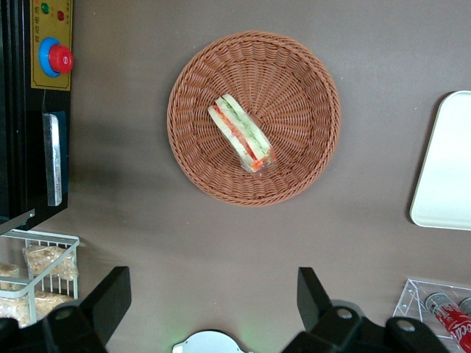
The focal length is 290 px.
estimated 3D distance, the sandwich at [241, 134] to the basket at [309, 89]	6.1 inches
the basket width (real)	11.6 inches
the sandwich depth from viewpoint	17.6 inches
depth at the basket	19.5 inches
